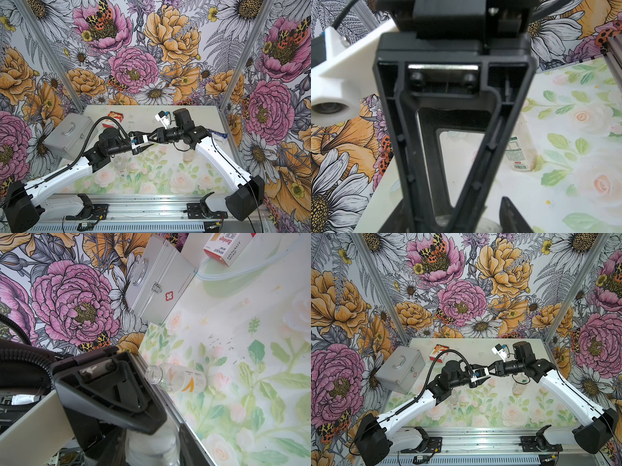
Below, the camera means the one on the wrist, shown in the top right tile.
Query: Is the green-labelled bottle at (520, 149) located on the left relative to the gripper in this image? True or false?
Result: false
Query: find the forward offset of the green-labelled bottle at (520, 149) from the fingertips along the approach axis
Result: The green-labelled bottle at (520, 149) is 210 millimetres ahead.
